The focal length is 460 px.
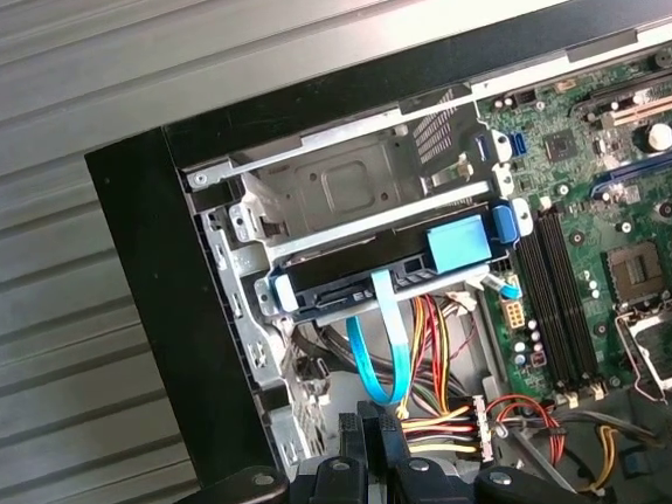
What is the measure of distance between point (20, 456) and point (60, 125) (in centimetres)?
27.0

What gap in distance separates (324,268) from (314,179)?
0.528 ft

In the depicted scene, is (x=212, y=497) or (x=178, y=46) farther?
(x=178, y=46)

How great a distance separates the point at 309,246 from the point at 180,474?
0.274 metres

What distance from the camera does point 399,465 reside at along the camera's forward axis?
0.365 ft

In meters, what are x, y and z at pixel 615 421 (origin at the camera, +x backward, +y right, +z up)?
(-0.344, 0.214, -0.130)

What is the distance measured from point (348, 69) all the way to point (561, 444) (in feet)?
0.969

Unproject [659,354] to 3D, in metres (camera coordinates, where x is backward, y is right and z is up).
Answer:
(-0.357, 0.257, -0.082)

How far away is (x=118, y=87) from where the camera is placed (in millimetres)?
364

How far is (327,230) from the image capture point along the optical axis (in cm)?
21.3

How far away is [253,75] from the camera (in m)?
0.364

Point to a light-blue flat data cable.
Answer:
[401, 361]

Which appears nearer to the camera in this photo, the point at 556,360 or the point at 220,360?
the point at 220,360

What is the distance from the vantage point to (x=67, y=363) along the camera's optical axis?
1.226 ft

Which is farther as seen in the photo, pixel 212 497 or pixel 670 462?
pixel 670 462

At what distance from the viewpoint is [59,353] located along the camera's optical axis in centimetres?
37.3

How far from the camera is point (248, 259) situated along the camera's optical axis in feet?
0.710

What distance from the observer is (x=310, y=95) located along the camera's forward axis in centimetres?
19.1
